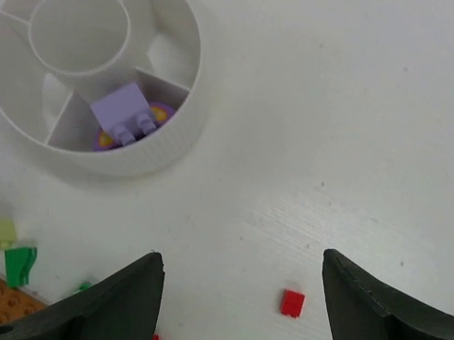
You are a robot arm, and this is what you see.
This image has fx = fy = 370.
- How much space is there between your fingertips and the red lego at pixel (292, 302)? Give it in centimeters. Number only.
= 18
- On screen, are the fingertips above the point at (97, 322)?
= yes
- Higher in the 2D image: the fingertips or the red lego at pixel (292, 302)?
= the fingertips
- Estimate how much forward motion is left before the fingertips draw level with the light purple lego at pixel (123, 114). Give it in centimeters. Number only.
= 11
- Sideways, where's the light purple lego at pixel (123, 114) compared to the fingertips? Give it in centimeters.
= 7 to the left
